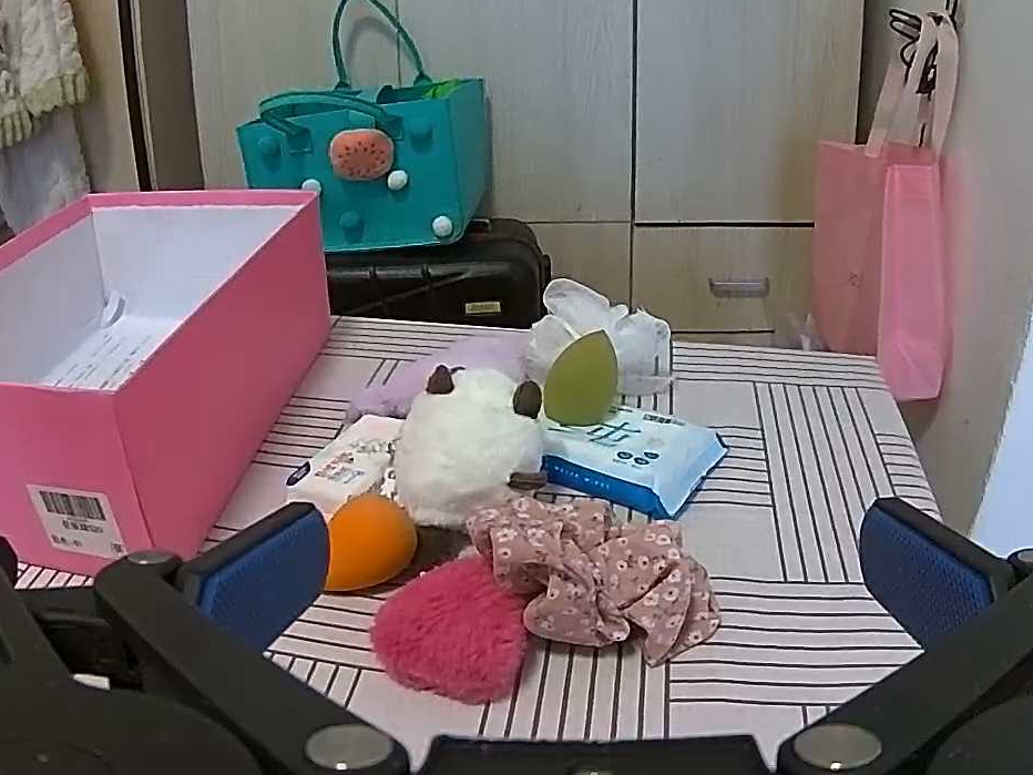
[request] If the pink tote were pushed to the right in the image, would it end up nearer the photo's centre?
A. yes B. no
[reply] B
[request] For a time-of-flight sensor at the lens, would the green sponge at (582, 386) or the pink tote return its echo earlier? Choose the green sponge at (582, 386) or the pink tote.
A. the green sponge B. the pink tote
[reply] A
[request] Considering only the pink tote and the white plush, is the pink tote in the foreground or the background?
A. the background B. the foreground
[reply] A
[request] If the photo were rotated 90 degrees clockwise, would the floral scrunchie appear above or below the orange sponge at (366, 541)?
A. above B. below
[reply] B
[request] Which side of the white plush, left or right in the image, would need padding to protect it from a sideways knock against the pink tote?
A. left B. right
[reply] B
